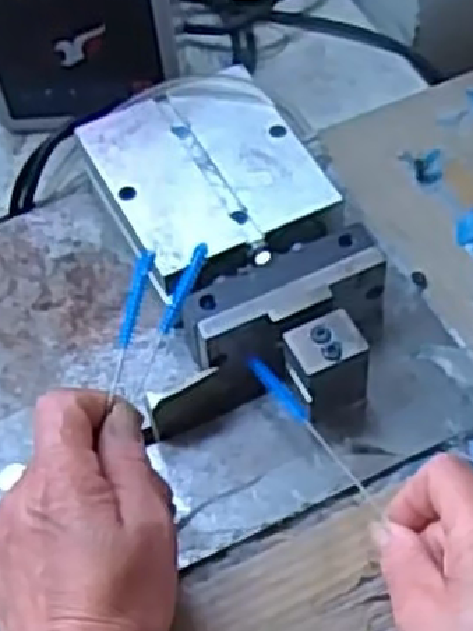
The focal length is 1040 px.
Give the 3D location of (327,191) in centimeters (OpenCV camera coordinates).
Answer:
(4.4, -5.7, 51.1)

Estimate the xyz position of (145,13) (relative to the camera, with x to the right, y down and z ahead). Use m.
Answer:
(-0.045, -0.150, 0.557)

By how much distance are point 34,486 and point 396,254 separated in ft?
0.761

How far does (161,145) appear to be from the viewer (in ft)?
1.759

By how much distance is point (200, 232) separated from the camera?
50.2 centimetres

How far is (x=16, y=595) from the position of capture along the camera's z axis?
1.310 ft

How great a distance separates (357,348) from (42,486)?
150mm

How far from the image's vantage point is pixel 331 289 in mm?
477

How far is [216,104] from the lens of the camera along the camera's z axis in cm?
55.1

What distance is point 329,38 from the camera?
0.653 m

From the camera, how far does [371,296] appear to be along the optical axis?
0.500 metres

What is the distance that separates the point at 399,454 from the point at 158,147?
0.641ft

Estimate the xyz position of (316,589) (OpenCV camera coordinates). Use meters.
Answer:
(0.034, 0.117, 0.434)

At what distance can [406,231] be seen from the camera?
0.549m

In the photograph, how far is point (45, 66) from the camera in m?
0.581
